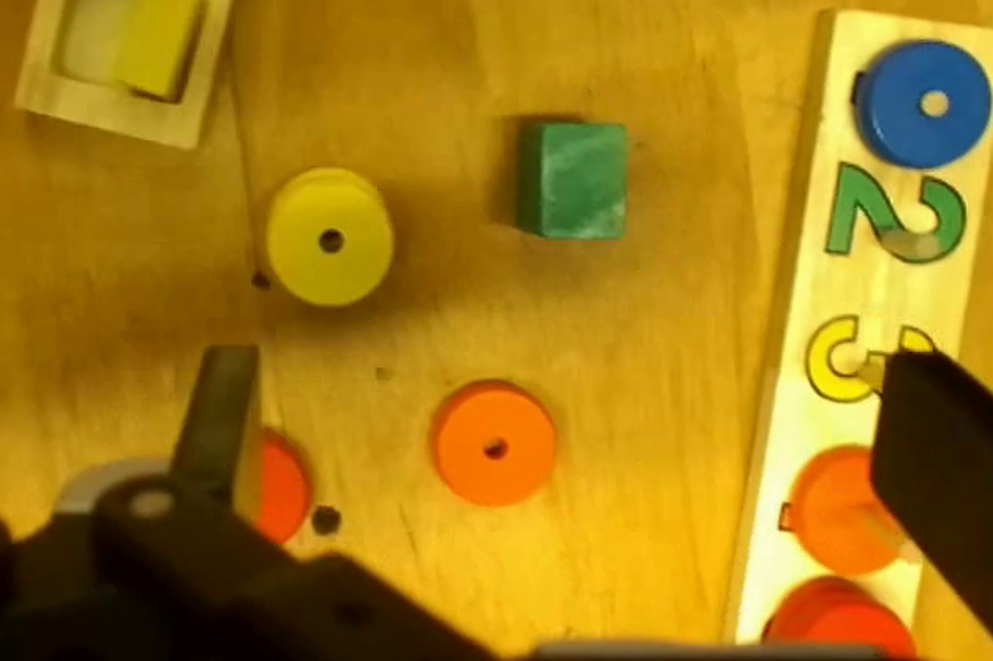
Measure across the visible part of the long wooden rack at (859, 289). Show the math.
Real size ≈ 5.5 cm
Opposite edges: (776, 321), (953, 349)
Size in the image = √((953 - 776)² + (349 - 321)²) = 179 px
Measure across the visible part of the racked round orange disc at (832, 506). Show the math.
Real size ≈ 3.8 cm
Opposite edges: (814, 458), (860, 577)
Size in the image = √((860 - 814)² + (577 - 458)²) = 128 px
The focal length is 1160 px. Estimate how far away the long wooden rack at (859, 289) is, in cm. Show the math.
Depth = focal length · real size / size in the image = 1160 · 5.5 / 179 = 35.6 cm
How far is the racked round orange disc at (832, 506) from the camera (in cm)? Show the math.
Depth = focal length · real size / size in the image = 1160 · 3.8 / 128 = 34.4 cm
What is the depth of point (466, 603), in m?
0.362
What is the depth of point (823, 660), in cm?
9.6
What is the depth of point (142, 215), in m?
0.348
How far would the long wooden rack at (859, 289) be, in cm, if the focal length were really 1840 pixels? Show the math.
Depth = focal length · real size / size in the image = 1840 · 5.5 / 179 = 56.5 cm
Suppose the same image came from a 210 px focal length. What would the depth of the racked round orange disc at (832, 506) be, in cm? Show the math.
Depth = focal length · real size / size in the image = 210 · 3.8 / 128 = 6.2 cm
